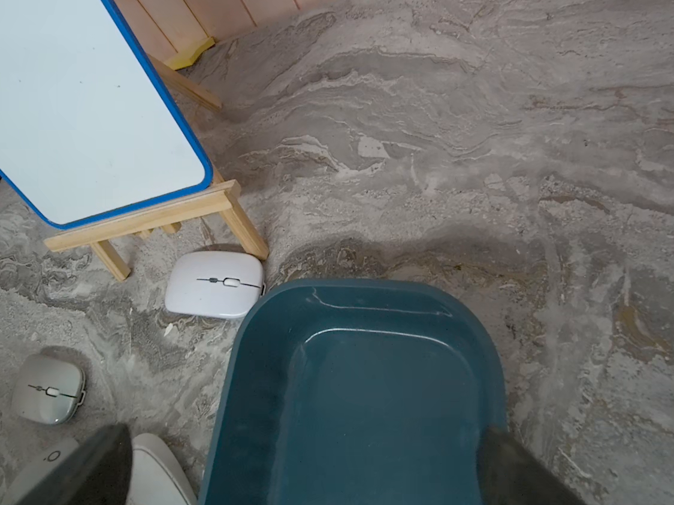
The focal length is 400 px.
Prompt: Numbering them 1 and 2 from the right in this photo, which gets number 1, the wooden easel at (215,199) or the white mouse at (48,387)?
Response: the wooden easel

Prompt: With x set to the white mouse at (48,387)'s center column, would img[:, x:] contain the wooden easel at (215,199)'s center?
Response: yes

